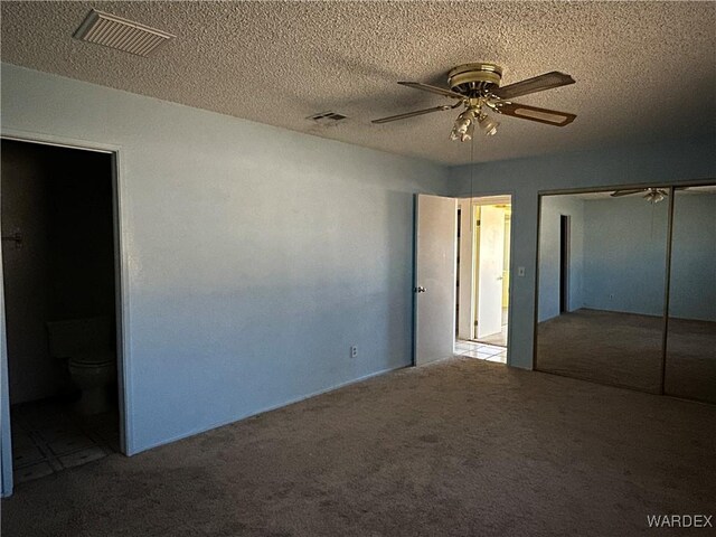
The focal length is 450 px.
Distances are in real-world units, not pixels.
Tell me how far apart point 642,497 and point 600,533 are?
1.61 feet

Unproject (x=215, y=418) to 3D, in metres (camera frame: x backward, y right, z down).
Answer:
(-3.38, -1.07, 1.13)

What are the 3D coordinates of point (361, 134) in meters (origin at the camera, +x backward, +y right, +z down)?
(-3.94, 0.03, -1.17)

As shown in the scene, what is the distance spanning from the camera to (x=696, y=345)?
421 cm

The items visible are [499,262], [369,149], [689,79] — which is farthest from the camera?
[499,262]

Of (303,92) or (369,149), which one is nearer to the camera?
(303,92)

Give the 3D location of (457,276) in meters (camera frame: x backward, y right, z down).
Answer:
(-6.53, 1.44, 0.12)

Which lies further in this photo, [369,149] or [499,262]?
[499,262]

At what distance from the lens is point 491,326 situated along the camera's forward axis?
6.74m

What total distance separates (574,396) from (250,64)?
150 inches

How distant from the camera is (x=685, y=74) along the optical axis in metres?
2.44

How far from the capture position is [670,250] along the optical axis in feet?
13.8

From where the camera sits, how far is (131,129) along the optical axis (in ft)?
9.34

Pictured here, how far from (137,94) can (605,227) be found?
4.42 meters

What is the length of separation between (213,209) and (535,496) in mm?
2756

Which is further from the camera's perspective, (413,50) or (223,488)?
(223,488)

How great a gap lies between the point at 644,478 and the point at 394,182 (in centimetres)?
330

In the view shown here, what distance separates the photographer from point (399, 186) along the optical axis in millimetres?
4863

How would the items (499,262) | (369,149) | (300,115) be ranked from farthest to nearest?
(499,262) > (369,149) > (300,115)

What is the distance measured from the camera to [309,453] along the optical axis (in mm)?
2982

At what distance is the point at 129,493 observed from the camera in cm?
250

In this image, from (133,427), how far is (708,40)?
3788 millimetres

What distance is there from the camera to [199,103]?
304 cm
